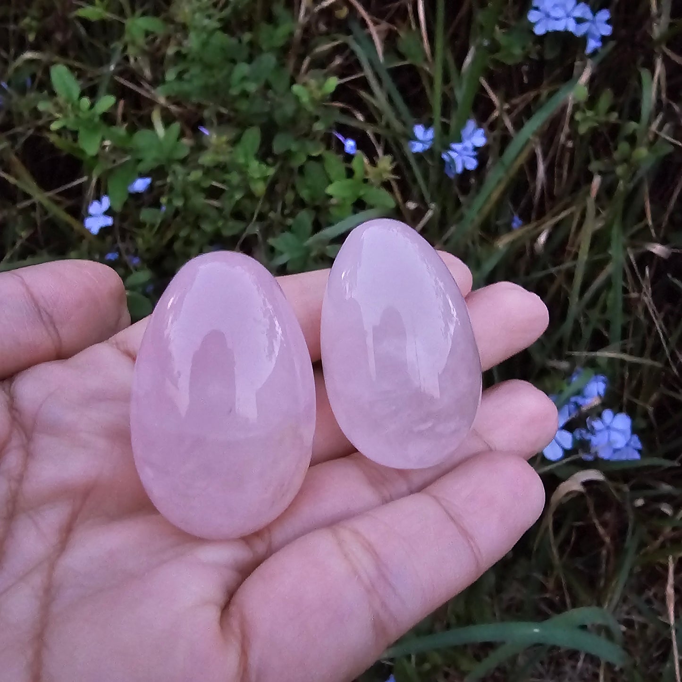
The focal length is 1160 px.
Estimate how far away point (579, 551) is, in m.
0.243
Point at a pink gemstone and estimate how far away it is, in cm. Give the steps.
Location: (222, 399)
Edges: (220, 538), (224, 251)
Size in the image = sqrt((224 - 220)^2 + (538 - 251)^2) = 287 px
True size: about 4.8 cm
Depth = focal length * true size / size in the image = 1160 * 4.8 / 287 = 19.4 cm
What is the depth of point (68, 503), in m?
0.200
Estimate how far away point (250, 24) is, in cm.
25.3
